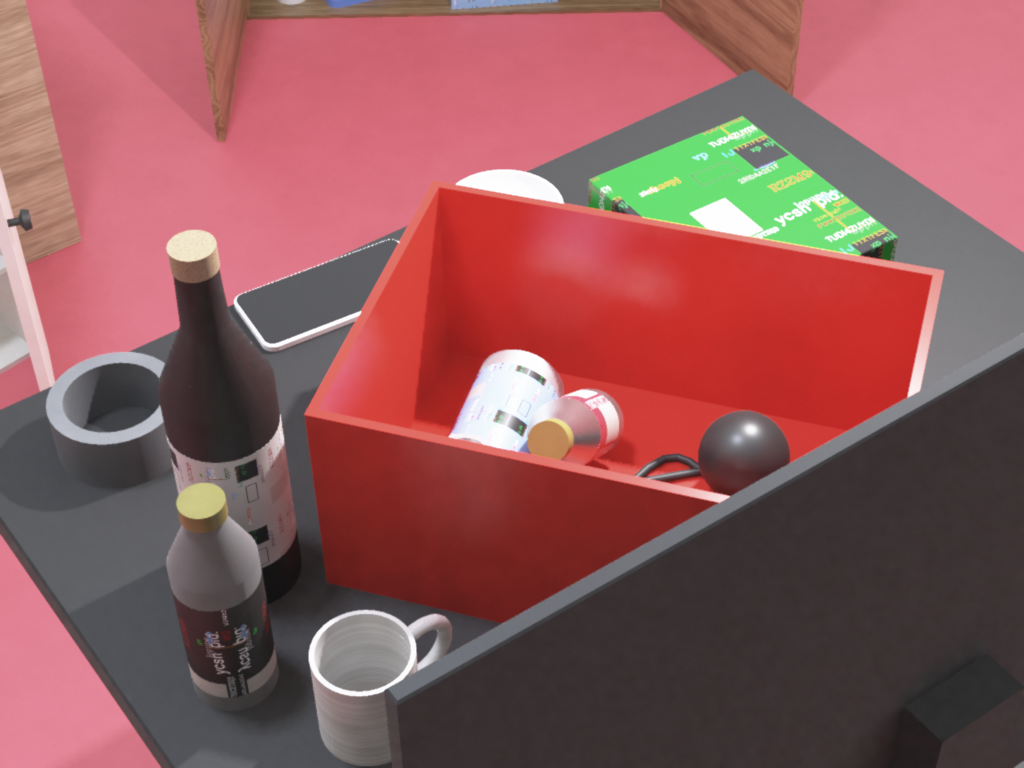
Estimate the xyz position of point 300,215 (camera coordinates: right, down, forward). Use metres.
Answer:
(-0.336, -0.268, 2.817)

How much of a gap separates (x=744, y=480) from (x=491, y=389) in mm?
198

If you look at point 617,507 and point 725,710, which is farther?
point 617,507

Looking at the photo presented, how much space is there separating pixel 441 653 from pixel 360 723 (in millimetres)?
86

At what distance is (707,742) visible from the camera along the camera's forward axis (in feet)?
2.447

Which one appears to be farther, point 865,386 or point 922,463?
point 865,386

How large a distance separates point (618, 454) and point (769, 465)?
13.4 cm

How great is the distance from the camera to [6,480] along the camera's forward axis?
1.348 meters

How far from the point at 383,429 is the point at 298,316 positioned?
0.348 metres

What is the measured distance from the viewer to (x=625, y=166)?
4.989ft

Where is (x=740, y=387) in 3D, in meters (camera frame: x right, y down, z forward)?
(0.177, 0.003, 1.373)

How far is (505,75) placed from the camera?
309.2cm

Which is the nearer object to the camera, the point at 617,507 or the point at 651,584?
the point at 651,584

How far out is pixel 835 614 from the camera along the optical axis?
29.41 inches

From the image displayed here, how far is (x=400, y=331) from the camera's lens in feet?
4.273

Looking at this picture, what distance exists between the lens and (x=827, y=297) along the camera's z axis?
1.287m

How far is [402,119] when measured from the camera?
9.847 ft
